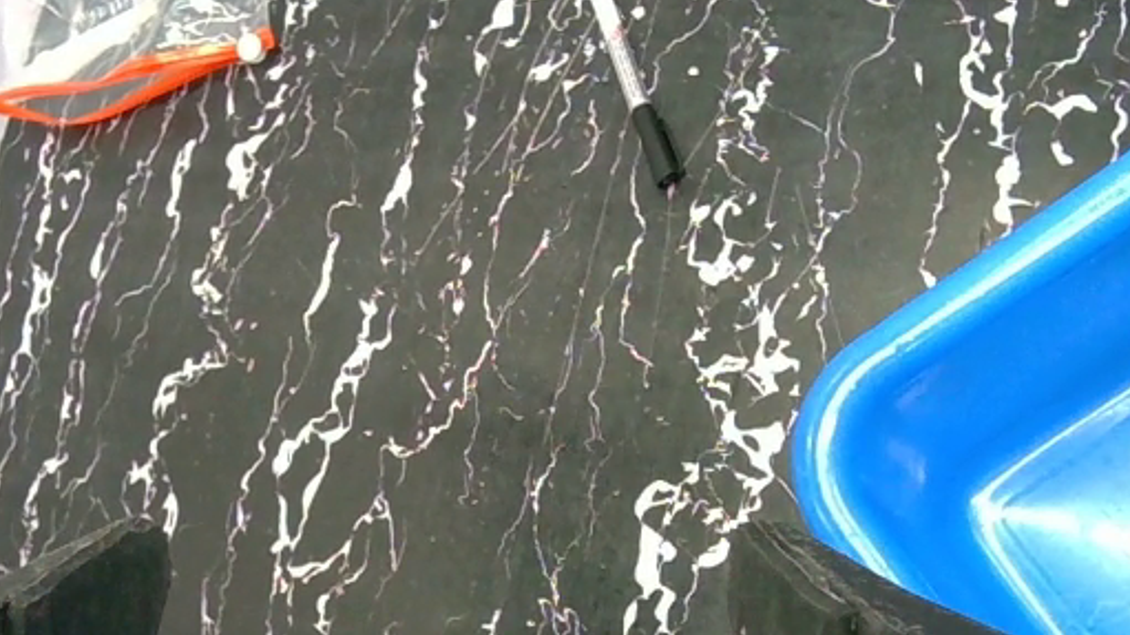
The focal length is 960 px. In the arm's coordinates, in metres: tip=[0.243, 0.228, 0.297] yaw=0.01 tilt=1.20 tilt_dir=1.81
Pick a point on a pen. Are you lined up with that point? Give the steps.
Pen: at (662, 158)
Spot straight below the gripper: (812, 621)
Gap right in the picture ≈ -0.046 m
Gap up in the picture ≈ 0.213 m
Picture right, in the arm's axes = (cos(yaw), sin(yaw)) = (cos(0.01), sin(0.01)) = (1.000, 0.010)
Picture up, in the arm's axes = (-sin(yaw), cos(yaw)) = (-0.010, 1.000)
Move = gap right × picture right + gap up × picture up = -0.046 × (1.000, 0.010) + 0.213 × (-0.010, 1.000) = (-0.048, 0.213) m
Goal = tip + move = (0.243, 0.228) + (-0.048, 0.213) = (0.195, 0.441) m
Distance to move = √((-0.048)² + 0.213²) = 0.218 m
Lined up (within 0.02 m)? 0.218 ≥ 0.02, so no
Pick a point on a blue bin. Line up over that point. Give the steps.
Blue bin: at (1024, 430)
Spot straight below the gripper: (812, 621)
Gap right in the picture ≈ 0.086 m
Gap up in the picture ≈ 0.065 m
Picture right, in the arm's axes = (cos(yaw), sin(yaw)) = (cos(0.01), sin(0.01)) = (1.000, 0.010)
Picture up, in the arm's axes = (-sin(yaw), cos(yaw)) = (-0.010, 1.000)
Move = gap right × picture right + gap up × picture up = 0.086 × (1.000, 0.010) + 0.065 × (-0.010, 1.000) = (0.085, 0.066) m
Goal = tip + move = (0.243, 0.228) + (0.085, 0.066) = (0.328, 0.294) m
Distance to move = √(0.085² + 0.066²) = 0.108 m
Lined up before moving (within 0.02 m)? 0.108 ≥ 0.02, so no
